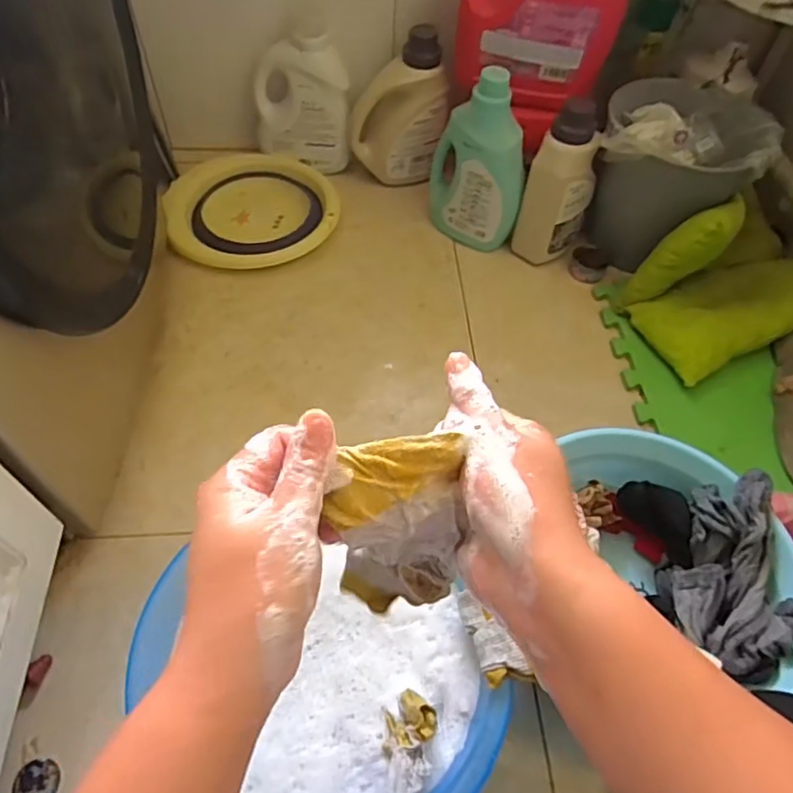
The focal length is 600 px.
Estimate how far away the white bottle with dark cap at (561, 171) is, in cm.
102.5
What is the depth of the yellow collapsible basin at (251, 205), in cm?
110.5
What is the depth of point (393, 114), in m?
1.07
